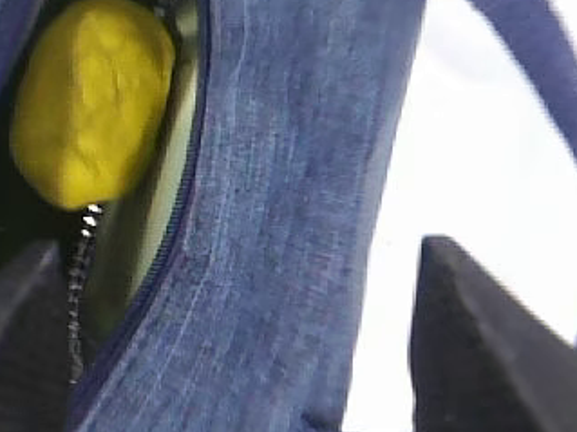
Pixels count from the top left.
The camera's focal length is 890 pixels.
- What's the z-distance of the point at (x=312, y=179) from the camera? I need it in cm. Number only.
= 16.8
- What's the range from the camera to the point at (x=429, y=288)? I need it in cm. Number only.
= 11.0
- How far does the camera sit from the point at (x=208, y=102)? I need it in cm. Number only.
= 16.5
